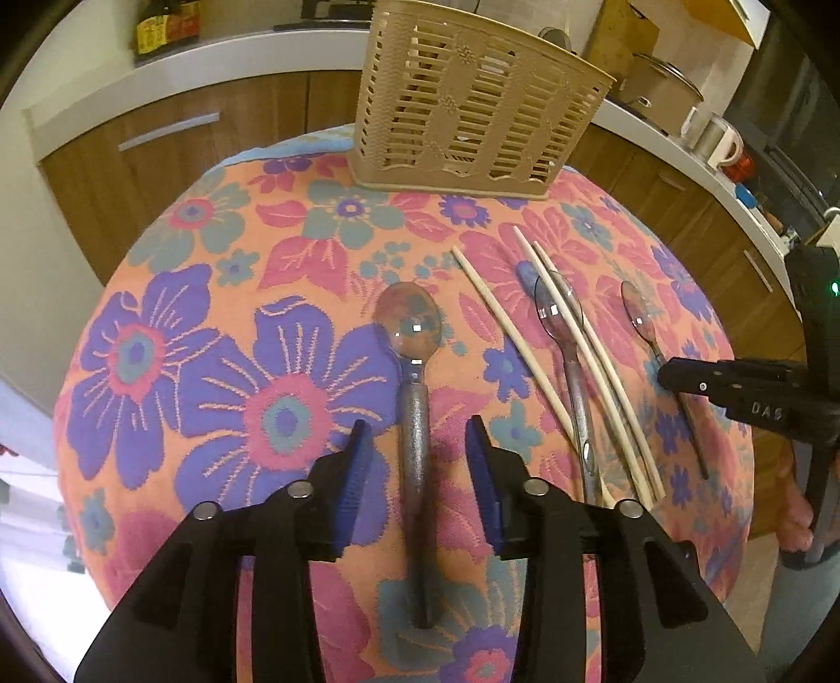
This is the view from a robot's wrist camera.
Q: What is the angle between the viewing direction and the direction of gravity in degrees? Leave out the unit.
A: 33
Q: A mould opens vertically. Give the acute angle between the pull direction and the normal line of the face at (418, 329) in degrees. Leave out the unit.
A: 7
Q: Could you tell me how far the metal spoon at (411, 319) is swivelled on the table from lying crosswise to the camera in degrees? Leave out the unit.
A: 82
